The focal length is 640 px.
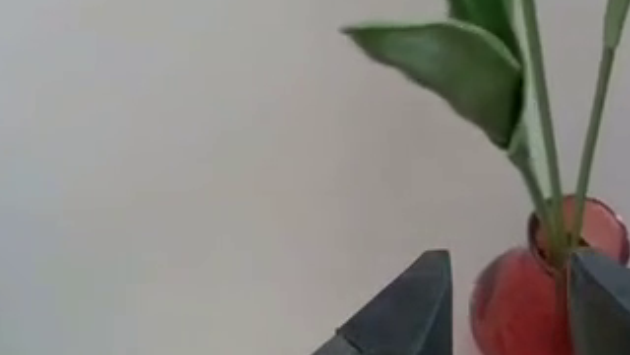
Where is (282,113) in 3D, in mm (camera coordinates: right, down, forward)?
(-19, -42, 430)

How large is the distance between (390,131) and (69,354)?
0.717ft

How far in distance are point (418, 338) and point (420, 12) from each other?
0.447 m

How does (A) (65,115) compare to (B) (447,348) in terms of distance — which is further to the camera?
(A) (65,115)

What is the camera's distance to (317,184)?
15.64 inches

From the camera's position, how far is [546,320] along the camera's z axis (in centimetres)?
27.9

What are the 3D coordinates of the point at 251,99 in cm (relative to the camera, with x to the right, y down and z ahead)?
(-4.0, -5.1, 43.7)

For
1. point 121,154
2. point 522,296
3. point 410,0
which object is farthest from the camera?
point 410,0

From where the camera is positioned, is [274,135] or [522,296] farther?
[274,135]

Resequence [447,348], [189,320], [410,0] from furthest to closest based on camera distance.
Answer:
[410,0], [189,320], [447,348]

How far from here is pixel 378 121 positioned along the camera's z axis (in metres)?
0.425

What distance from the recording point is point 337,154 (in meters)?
0.410

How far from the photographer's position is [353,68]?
0.453 meters

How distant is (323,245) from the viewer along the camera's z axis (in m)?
0.373

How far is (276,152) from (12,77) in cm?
17.7

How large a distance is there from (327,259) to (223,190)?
77 mm

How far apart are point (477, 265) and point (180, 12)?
28.2 centimetres

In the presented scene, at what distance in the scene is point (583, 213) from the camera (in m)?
0.255

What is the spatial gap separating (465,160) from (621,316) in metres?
0.341

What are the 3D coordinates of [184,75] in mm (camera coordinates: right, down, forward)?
(-84, -68, 451)

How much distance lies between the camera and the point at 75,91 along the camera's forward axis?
44.4 cm

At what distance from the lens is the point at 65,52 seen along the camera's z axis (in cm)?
46.3

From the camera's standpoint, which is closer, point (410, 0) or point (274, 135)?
point (274, 135)
